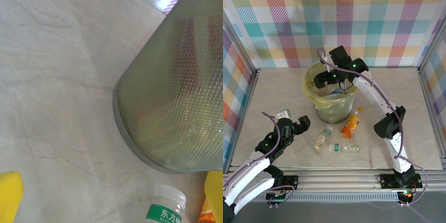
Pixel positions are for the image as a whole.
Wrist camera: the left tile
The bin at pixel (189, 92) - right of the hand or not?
Yep.
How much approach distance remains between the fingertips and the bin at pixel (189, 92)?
9.9 cm.
